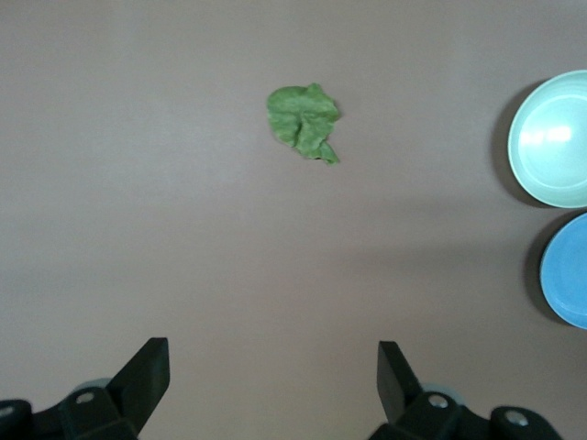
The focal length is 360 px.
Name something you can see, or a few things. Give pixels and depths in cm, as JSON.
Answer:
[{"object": "mint plate", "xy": [555, 138], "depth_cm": 53.8}, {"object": "lettuce", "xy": [303, 123], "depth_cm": 54.6}]

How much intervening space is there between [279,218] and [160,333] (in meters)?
0.291

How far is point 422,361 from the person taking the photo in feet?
1.982

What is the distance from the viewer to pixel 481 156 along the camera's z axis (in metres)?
0.554

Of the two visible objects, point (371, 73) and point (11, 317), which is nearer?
point (371, 73)

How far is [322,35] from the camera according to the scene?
1.772 ft

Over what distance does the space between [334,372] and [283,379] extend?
0.089m

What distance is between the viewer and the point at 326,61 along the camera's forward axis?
0.545m

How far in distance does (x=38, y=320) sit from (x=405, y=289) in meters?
0.645

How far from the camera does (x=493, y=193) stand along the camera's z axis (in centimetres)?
56.1

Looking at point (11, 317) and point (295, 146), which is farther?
point (11, 317)

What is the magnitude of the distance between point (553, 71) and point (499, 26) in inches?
4.21

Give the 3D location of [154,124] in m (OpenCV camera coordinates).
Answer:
(-0.228, -0.161, 0.570)

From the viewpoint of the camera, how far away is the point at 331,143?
0.562m

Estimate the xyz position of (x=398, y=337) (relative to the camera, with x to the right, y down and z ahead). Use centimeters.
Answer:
(17.3, 19.3, 60.0)

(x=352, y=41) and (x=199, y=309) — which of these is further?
(x=199, y=309)

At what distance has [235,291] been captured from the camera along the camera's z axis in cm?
60.1

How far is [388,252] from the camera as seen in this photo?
0.582 metres
